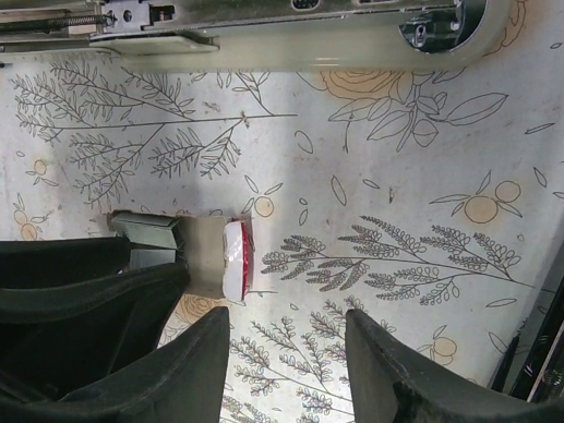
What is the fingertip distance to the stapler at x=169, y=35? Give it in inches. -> The straight-line distance between the gripper tips and the stapler at x=169, y=35 is 4.4 in.
